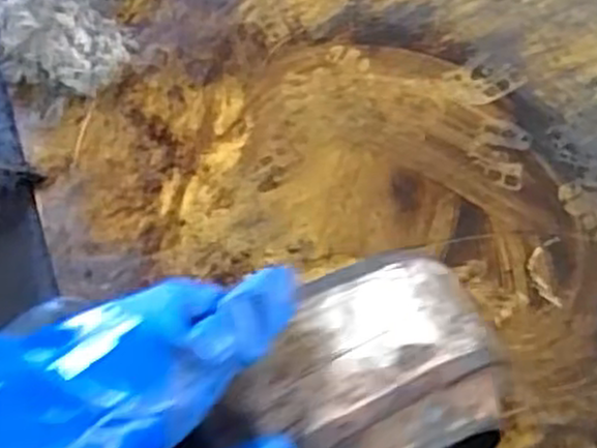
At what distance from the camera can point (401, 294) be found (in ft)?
1.388

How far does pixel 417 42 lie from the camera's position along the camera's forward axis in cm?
90.5

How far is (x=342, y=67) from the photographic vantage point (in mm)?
904

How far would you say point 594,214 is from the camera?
772 mm

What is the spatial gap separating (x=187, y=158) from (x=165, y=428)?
534mm

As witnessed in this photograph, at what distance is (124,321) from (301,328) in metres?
0.085

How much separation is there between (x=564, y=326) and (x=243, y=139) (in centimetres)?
39.2

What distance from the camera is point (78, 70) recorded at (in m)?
0.884

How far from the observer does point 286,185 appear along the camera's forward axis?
0.831 metres

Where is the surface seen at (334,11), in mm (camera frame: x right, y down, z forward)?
(45, -261, 950)

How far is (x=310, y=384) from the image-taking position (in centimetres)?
38.3

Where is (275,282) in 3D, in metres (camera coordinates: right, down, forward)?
(-0.010, 0.028, 0.389)

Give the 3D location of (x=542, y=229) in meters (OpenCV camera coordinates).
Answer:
(0.247, 0.005, 0.773)

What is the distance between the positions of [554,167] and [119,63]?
1.630ft

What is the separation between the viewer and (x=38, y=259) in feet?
2.741

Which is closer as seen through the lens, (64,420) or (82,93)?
(64,420)

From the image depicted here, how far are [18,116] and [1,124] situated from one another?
0.022 m

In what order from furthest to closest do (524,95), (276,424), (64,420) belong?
(524,95) > (276,424) > (64,420)

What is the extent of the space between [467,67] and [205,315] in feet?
1.960

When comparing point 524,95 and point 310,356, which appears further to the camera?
point 524,95

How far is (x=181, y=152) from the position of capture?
87.0 centimetres

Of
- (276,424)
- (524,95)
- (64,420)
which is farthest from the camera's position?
(524,95)

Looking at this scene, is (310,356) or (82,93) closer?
(310,356)
